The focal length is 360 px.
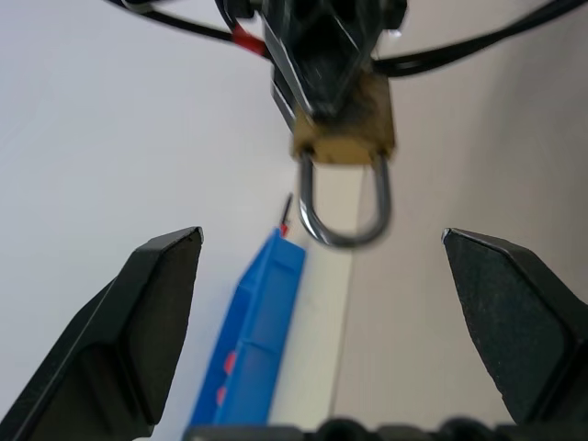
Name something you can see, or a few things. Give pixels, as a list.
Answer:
- silvery shackle [344,207]

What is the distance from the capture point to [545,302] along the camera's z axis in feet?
0.22

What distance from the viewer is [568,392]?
62mm

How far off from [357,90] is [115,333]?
7.4 centimetres

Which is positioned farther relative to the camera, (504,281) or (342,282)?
(342,282)

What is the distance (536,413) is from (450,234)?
4.8 centimetres

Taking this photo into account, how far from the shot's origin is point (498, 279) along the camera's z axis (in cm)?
7.9

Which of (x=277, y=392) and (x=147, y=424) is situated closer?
(x=147, y=424)

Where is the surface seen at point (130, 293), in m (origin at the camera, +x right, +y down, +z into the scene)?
(-0.030, 0.013, 0.066)

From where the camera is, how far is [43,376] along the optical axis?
0.06m

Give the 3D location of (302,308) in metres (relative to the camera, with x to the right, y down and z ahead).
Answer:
(0.011, 0.104, 0.438)

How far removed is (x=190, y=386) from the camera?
1.890ft

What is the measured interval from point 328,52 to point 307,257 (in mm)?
442

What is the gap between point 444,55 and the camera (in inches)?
6.24

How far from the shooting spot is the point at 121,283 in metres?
0.07

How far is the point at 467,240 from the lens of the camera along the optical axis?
93mm

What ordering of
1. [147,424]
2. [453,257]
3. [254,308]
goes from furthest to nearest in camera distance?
[254,308], [453,257], [147,424]

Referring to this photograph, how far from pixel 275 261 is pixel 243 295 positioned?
0.609 ft
